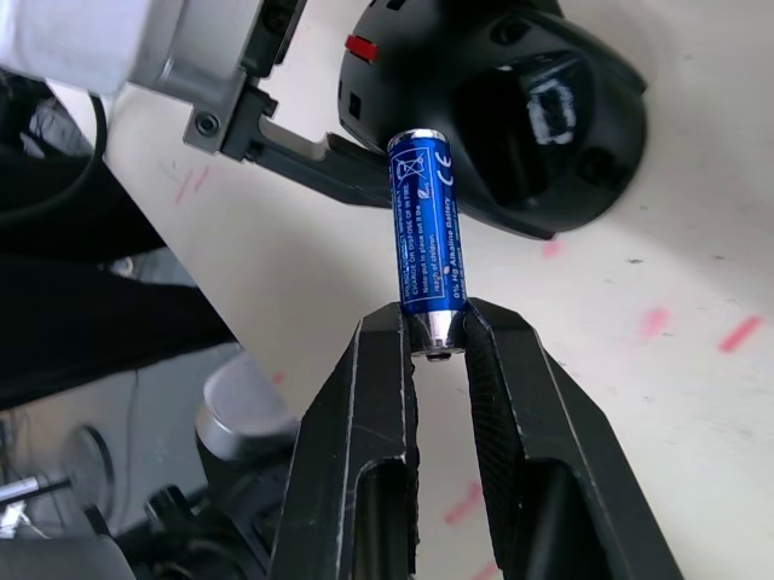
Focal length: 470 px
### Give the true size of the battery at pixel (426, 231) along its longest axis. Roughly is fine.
2 inches

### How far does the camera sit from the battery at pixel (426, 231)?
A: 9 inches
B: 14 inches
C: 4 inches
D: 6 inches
C

